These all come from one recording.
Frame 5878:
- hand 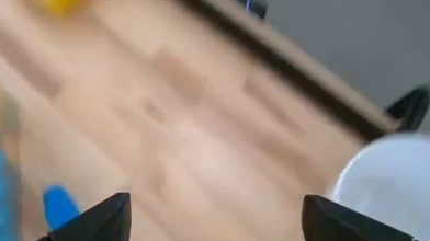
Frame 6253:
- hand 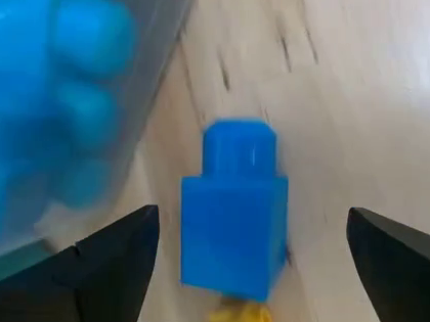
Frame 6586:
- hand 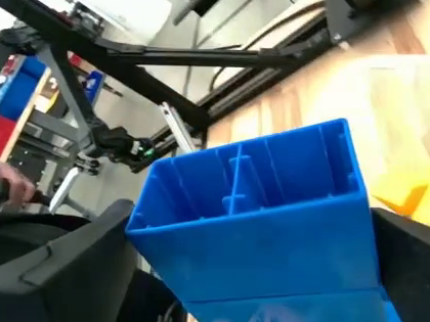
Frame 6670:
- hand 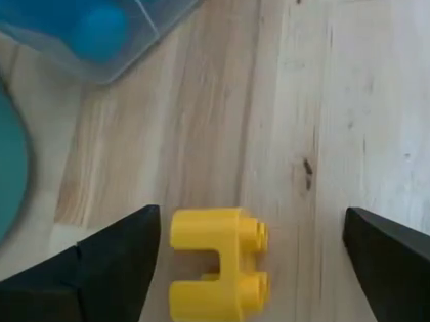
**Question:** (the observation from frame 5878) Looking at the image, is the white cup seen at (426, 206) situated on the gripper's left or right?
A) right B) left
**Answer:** A

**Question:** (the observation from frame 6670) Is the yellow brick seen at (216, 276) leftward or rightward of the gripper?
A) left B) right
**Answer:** A

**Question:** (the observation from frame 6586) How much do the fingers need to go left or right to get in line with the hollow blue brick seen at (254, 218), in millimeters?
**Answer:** Left 3 mm

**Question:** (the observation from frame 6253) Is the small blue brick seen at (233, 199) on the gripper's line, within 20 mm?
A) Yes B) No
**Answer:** A

